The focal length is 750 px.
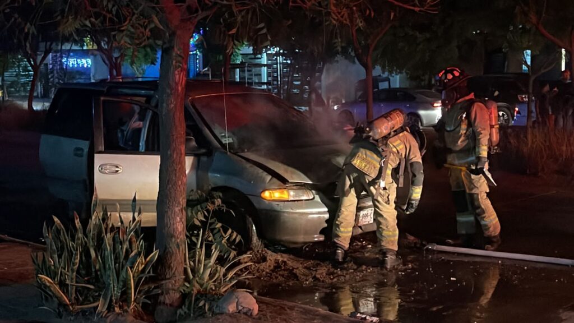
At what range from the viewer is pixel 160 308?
5188 millimetres

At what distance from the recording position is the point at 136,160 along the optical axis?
23.7 feet

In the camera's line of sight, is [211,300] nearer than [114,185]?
Yes

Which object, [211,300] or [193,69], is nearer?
[211,300]

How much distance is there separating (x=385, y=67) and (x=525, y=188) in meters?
13.6

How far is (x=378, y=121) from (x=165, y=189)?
2209 millimetres

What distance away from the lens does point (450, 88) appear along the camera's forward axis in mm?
7707

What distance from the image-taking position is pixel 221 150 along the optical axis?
7020 mm

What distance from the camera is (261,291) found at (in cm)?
624

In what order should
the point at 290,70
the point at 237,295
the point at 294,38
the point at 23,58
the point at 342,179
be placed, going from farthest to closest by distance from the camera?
1. the point at 23,58
2. the point at 290,70
3. the point at 294,38
4. the point at 342,179
5. the point at 237,295

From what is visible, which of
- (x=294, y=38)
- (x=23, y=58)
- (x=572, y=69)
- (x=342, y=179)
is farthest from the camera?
(x=23, y=58)

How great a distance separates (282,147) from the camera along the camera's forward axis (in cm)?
735

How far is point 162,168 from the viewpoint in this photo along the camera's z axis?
5270 millimetres

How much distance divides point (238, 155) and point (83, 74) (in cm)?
3005

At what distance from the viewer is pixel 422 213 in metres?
9.51

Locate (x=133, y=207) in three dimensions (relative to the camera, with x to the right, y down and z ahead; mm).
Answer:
(-1170, 347, 5680)

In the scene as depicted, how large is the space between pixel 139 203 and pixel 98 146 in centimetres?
73

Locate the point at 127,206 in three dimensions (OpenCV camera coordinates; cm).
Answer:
(-155, 43, 728)

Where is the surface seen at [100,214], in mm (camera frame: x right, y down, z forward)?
(-1514, 430, 6066)

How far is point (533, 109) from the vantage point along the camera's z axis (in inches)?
791

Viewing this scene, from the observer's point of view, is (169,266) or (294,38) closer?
(169,266)

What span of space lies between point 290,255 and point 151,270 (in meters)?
2.17

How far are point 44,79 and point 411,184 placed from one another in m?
28.6
